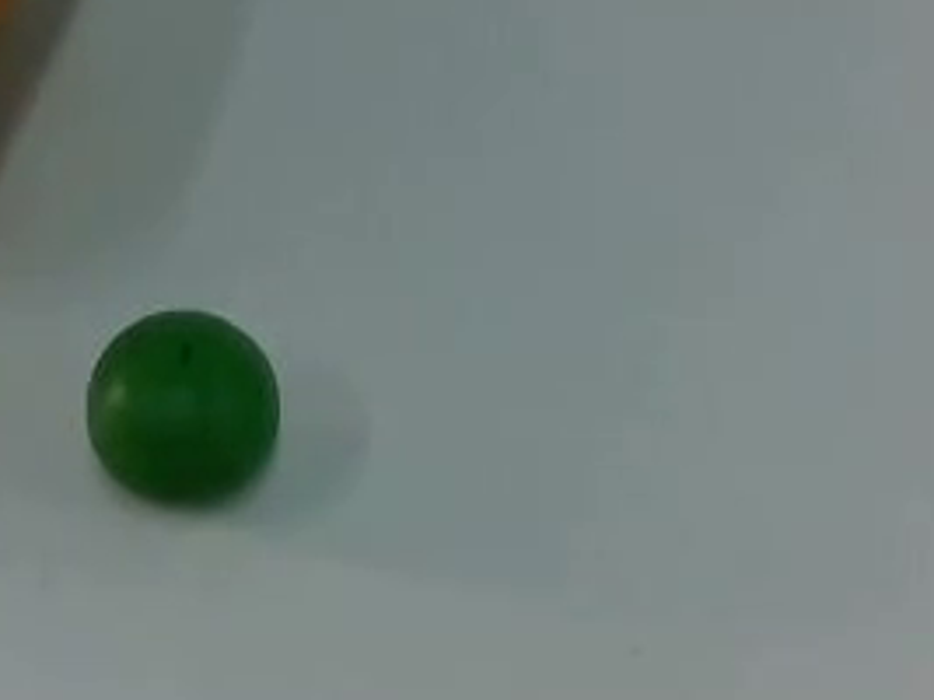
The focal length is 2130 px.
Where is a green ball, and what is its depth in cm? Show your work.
Pixel: (187, 407)
Edges: (89, 407), (278, 407)
Size in the image = 278 - 89 = 189 px
Real size ~ 4.1 cm
Distance from the camera = focal length * real size / size in the image = 2130 * 4.1 / 189 = 46.2 cm
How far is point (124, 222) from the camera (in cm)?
53.9
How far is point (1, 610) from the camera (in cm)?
46.2
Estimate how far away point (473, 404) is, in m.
0.49
